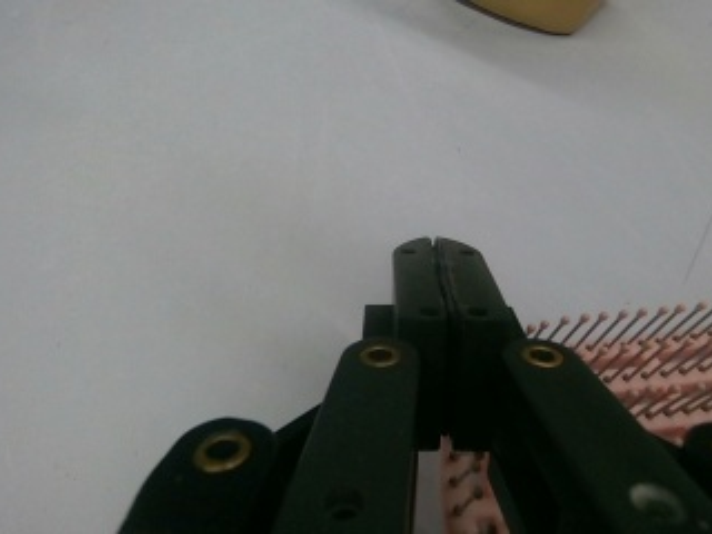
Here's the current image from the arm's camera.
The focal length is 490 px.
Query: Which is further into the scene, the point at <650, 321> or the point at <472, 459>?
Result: the point at <650, 321>
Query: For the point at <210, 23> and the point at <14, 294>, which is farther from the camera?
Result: the point at <210, 23>
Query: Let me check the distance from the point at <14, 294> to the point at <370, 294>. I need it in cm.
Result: 9.8 cm
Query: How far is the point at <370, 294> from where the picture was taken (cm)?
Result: 13.5 cm
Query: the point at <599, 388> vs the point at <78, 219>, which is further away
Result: the point at <78, 219>
